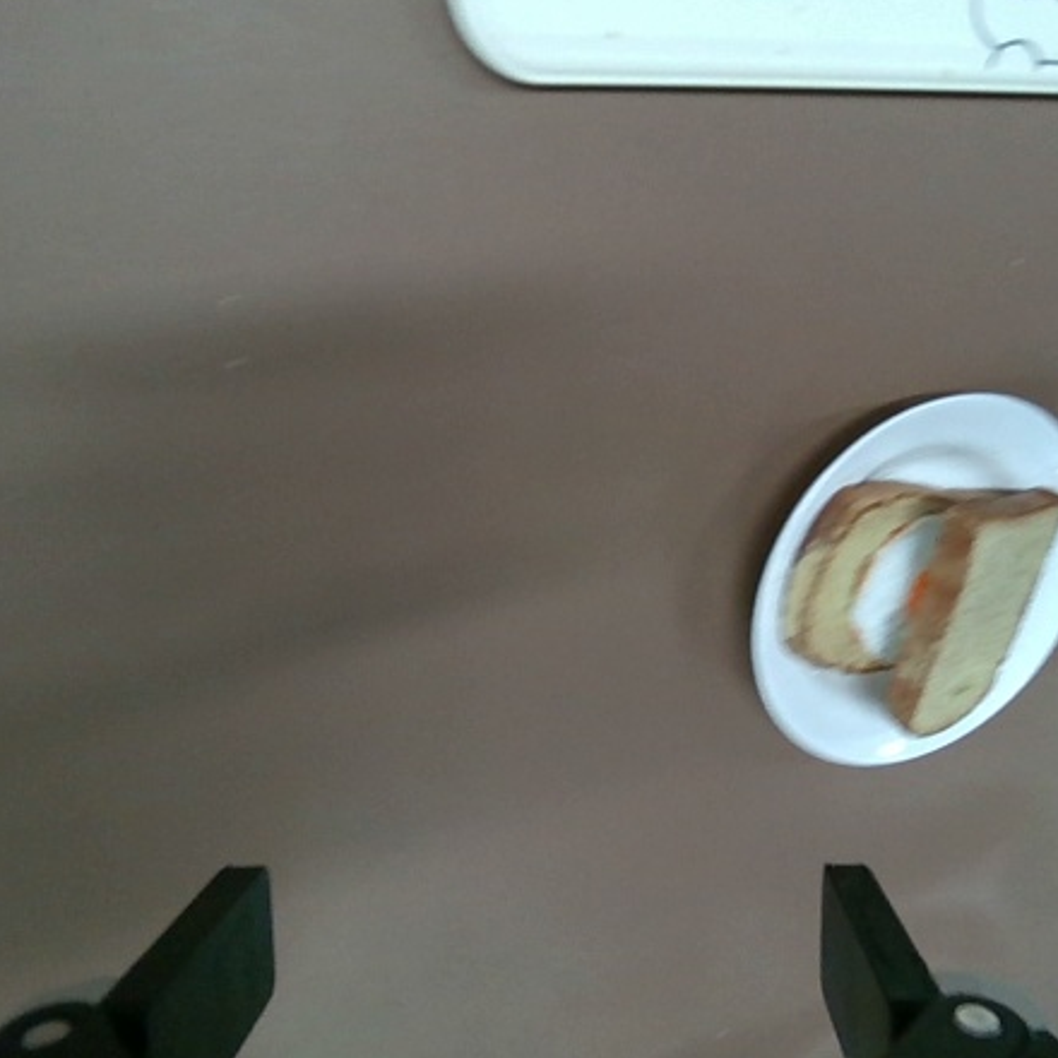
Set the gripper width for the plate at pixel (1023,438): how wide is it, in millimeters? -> 227
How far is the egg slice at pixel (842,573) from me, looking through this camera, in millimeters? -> 482
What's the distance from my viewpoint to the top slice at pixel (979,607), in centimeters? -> 48.1
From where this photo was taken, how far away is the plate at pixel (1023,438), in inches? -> 20.0
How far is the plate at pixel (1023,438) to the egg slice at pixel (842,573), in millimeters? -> 131
